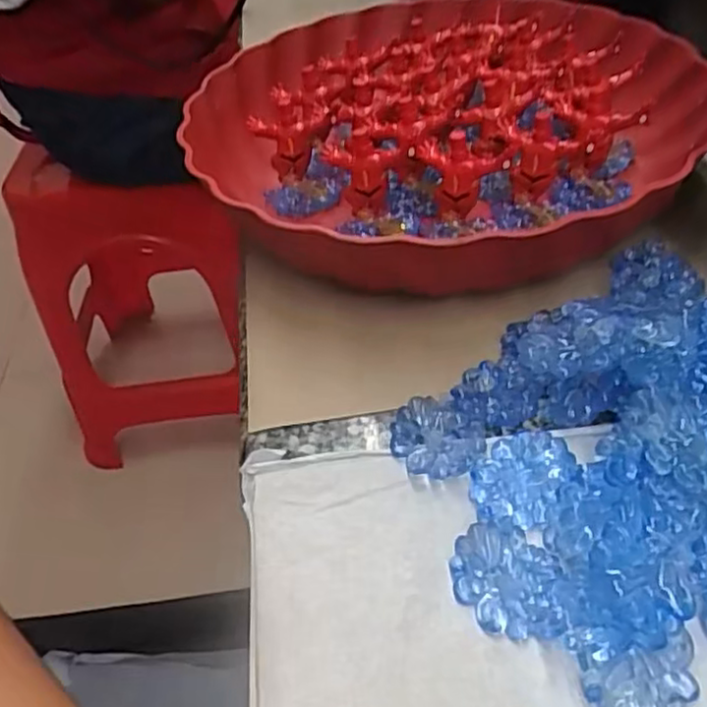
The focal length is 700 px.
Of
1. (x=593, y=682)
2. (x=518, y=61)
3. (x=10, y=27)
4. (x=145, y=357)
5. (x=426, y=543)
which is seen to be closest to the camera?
(x=593, y=682)

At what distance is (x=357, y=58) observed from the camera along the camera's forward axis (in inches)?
15.24

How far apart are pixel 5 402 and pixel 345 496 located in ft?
3.942

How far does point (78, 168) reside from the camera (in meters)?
0.948

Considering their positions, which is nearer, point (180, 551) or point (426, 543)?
point (426, 543)

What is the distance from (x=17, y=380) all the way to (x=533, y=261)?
1.171 metres

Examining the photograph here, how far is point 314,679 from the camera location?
0.196m

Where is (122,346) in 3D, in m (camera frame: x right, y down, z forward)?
(-0.506, -0.014, 1.548)

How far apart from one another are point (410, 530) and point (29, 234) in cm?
92.4

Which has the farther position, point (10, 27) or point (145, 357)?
point (145, 357)

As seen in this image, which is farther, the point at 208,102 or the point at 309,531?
the point at 208,102

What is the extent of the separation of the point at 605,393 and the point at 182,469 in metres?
1.059

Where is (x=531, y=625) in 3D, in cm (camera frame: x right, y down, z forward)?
(5.1, 7.8, 19.8)

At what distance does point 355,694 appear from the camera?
0.192 meters

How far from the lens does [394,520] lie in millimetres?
229

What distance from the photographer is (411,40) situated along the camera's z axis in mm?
392

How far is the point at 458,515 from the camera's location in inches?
8.92

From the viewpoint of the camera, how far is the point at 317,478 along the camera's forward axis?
24.1 cm

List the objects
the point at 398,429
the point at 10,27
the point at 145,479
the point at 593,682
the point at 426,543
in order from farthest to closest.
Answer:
the point at 145,479, the point at 10,27, the point at 398,429, the point at 426,543, the point at 593,682

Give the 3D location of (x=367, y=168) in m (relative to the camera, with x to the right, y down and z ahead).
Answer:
(0.006, -0.081, 0.311)

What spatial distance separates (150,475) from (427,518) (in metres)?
1.069

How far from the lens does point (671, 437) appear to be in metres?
0.202

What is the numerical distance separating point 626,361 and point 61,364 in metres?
1.090
